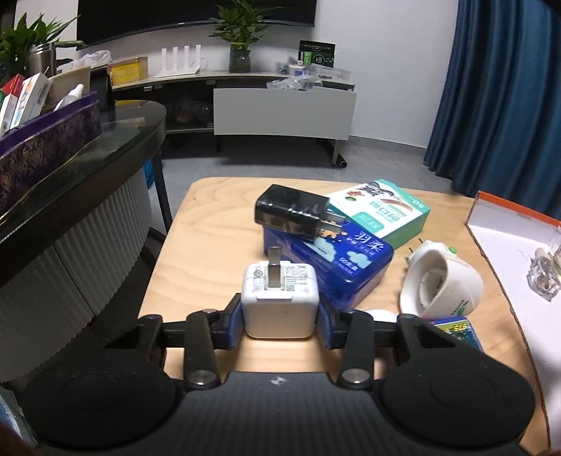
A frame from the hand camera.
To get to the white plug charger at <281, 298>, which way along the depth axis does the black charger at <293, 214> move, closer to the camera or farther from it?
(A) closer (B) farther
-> A
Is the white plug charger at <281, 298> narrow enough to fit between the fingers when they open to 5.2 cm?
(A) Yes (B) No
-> A
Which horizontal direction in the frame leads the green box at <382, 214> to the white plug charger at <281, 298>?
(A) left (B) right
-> A
